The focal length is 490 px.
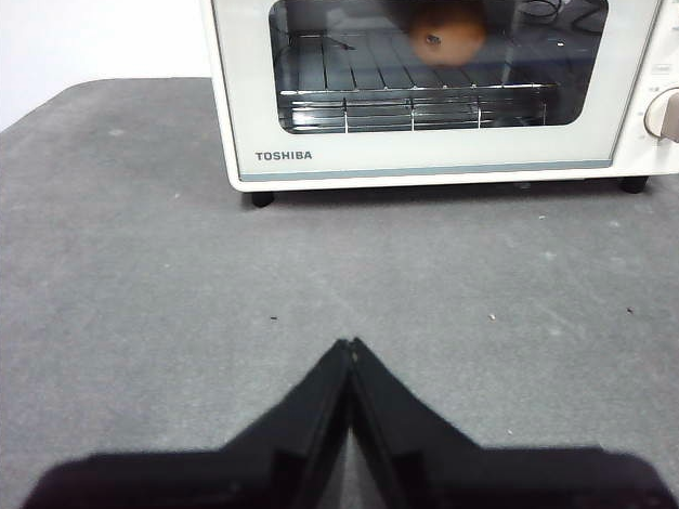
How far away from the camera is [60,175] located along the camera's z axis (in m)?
0.465

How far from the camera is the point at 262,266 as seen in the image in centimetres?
34.1

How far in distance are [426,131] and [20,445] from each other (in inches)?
12.12

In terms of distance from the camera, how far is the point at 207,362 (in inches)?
10.71

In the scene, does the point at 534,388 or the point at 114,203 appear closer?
the point at 534,388

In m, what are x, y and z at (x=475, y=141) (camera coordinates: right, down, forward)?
(0.102, -0.085, 0.368)

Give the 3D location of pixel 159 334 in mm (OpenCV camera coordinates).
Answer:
(-105, 47, 291)

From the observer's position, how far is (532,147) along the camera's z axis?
373 mm

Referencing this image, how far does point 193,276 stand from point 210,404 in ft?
0.361

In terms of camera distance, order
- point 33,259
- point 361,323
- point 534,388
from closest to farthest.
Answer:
point 534,388
point 361,323
point 33,259

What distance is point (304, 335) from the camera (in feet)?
0.938

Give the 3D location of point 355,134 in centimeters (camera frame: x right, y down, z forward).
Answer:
(1.2, -8.8, 36.2)

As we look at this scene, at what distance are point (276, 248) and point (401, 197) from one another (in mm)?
121

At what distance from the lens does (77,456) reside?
22.7cm

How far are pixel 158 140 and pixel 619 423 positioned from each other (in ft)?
1.594

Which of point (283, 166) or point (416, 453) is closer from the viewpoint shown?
point (416, 453)

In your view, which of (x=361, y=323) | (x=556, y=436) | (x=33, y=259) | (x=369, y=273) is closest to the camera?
(x=556, y=436)

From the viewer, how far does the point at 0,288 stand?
1.080 feet

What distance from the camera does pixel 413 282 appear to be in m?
0.322

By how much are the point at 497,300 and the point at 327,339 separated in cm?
11.0

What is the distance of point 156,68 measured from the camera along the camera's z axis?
2.371 ft

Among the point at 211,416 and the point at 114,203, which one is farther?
the point at 114,203

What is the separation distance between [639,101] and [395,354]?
0.259m
